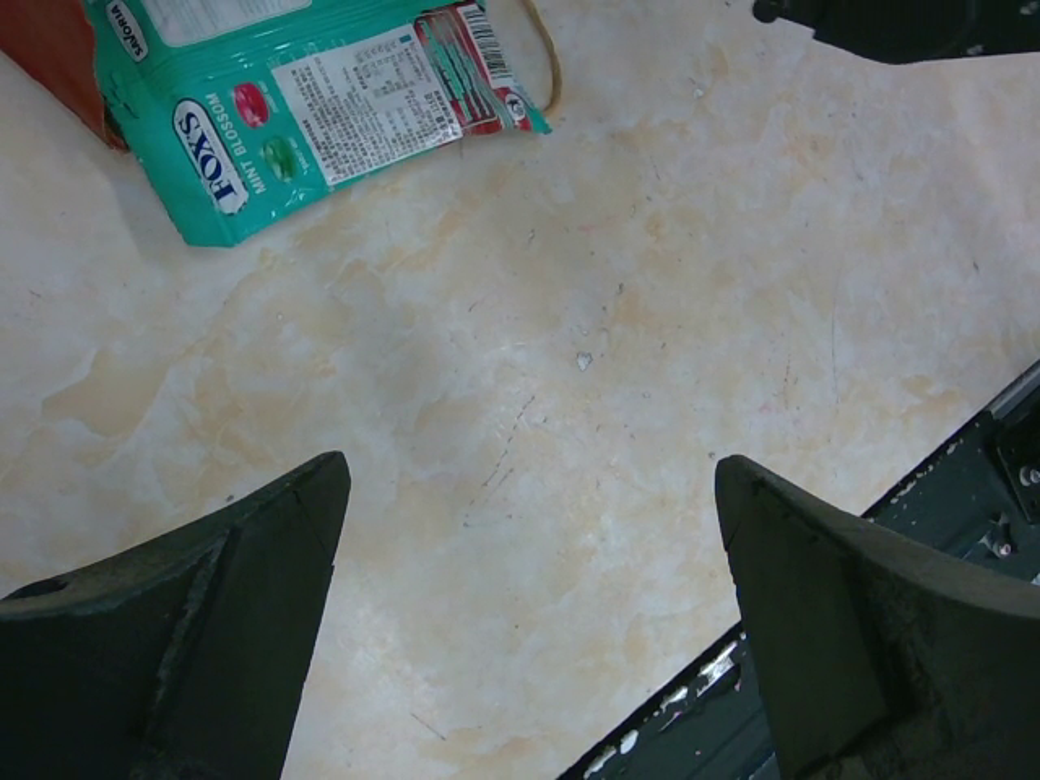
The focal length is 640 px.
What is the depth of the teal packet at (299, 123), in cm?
25.5
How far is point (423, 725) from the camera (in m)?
0.27
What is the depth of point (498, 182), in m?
0.30
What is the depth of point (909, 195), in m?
0.41
